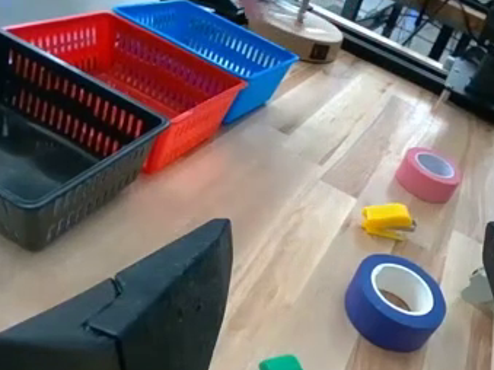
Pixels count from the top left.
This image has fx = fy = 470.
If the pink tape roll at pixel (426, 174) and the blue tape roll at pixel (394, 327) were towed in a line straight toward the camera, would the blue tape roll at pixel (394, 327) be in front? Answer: yes
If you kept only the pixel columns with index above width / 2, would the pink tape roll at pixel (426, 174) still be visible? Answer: yes
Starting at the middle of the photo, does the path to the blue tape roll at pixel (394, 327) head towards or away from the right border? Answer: towards
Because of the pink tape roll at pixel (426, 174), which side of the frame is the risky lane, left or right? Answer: right
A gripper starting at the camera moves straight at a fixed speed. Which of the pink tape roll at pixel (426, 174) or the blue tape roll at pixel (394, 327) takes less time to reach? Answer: the blue tape roll
